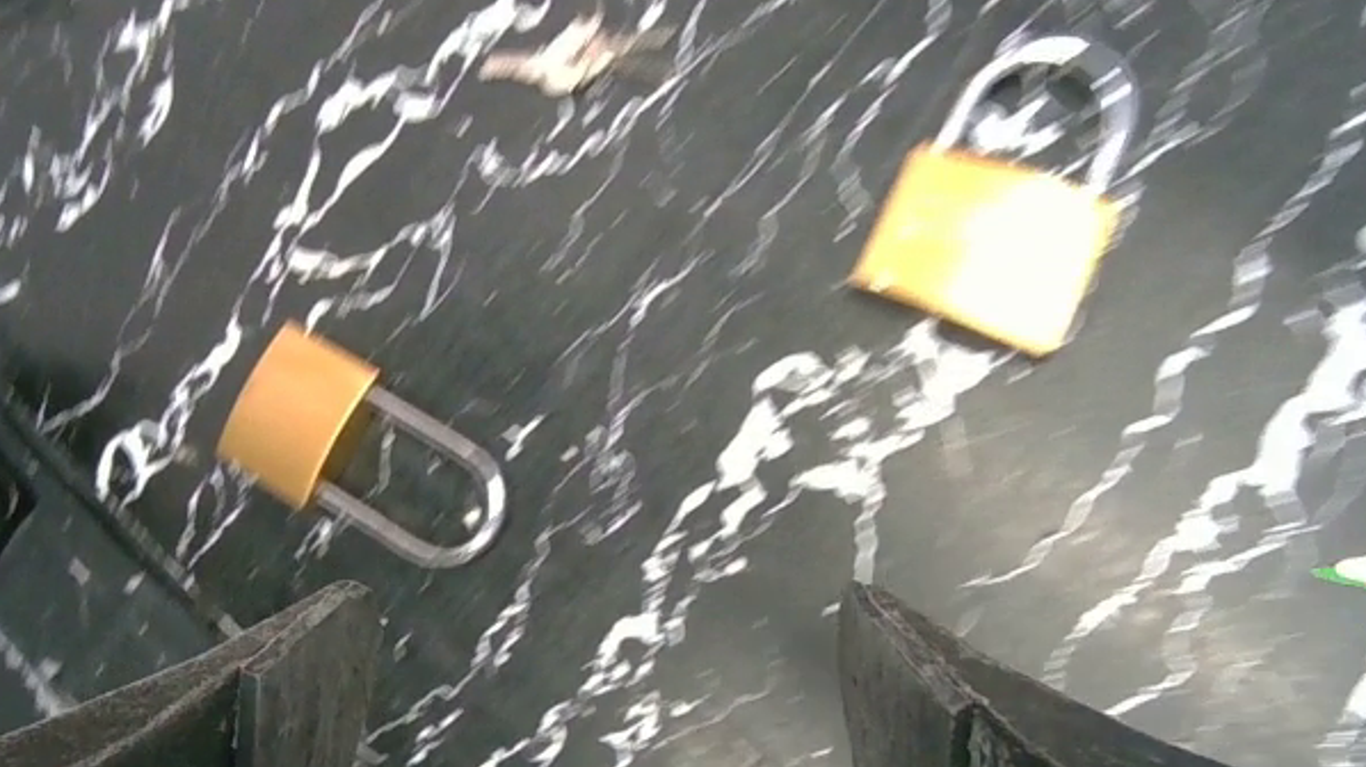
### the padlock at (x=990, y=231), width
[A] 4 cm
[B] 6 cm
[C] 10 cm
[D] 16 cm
B

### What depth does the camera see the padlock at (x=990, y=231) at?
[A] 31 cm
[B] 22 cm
A

